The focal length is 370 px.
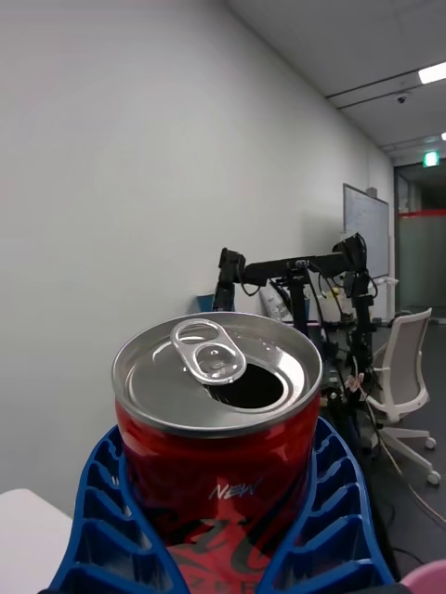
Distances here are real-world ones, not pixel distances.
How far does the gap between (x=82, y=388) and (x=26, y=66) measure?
3.880 feet

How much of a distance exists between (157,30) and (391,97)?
3086 mm

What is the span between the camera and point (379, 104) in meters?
3.95

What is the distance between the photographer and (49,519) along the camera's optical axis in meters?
0.63

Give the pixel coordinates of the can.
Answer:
[219,417]

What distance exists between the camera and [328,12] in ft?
8.32

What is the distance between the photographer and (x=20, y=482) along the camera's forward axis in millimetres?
1230

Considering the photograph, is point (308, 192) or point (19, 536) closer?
point (19, 536)

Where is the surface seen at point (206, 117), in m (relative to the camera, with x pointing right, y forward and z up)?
(-0.071, 2.065, 1.039)

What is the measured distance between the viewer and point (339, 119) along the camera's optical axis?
12.856 ft

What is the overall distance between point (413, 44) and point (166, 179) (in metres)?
2.63

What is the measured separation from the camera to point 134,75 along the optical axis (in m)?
1.64

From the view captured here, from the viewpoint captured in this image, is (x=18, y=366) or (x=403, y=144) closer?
(x=18, y=366)

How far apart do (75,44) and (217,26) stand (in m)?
1.12

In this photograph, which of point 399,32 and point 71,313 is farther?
point 399,32

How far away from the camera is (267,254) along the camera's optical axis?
2.63 metres

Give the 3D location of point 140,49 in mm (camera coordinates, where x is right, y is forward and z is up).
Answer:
(-362, 1668, 1159)

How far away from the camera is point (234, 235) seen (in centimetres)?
229.0
